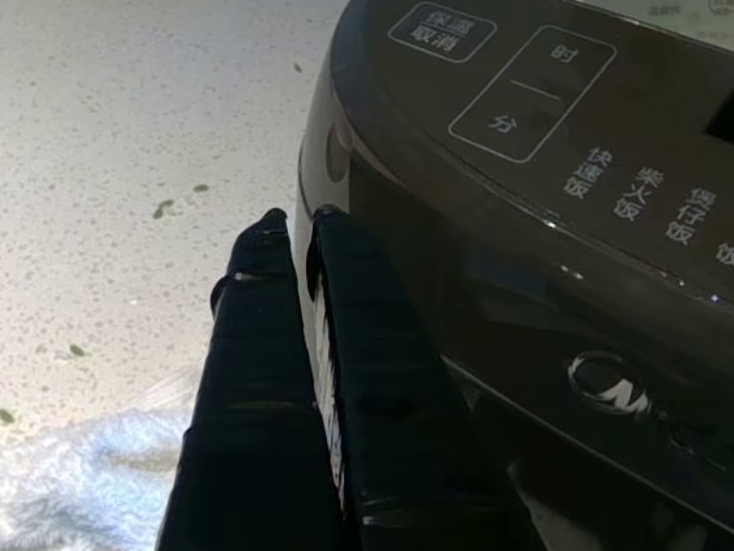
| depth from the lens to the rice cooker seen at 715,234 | 16.5 cm. |
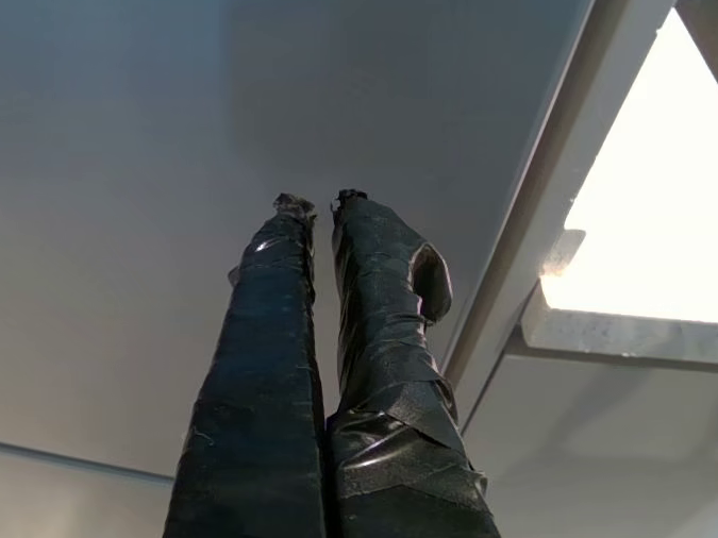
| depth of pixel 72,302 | 24.8 cm. |
